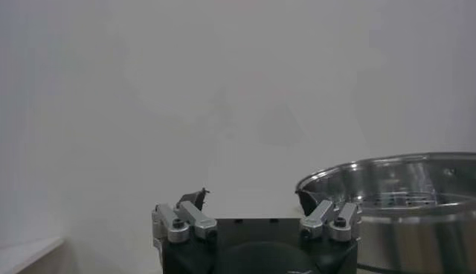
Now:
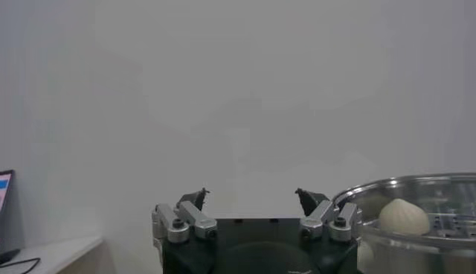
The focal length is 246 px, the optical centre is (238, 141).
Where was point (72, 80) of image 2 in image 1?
[21, 68]
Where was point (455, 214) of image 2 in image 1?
[406, 191]
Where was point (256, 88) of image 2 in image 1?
[224, 78]
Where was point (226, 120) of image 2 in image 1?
[194, 111]
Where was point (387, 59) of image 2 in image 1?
[347, 50]
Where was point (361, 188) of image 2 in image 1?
[325, 172]
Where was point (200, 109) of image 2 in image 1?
[166, 100]
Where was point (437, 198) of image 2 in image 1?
[391, 179]
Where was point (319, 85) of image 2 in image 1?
[285, 75]
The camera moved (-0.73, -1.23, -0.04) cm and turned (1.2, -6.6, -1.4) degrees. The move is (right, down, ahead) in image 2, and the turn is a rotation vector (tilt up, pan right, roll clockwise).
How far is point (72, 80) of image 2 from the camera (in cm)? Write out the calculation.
Same point in image 1: (21, 68)
Lens distortion: small
Without the rotation = (21, 68) rotated by (-1.2, 6.6, 1.4) degrees = (70, 75)
Shift in y = 75 - 80 = -5 px, too small to triangulate
Estimated depth ≈ 66.7 cm
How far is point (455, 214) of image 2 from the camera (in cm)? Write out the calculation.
Same point in image 1: (406, 191)
Lens distortion: small
Without the rotation = (406, 191) rotated by (-1.2, 6.6, 1.4) degrees = (451, 206)
Shift in y = 206 - 214 = -8 px, too small to triangulate
Estimated depth ≈ 43.1 cm
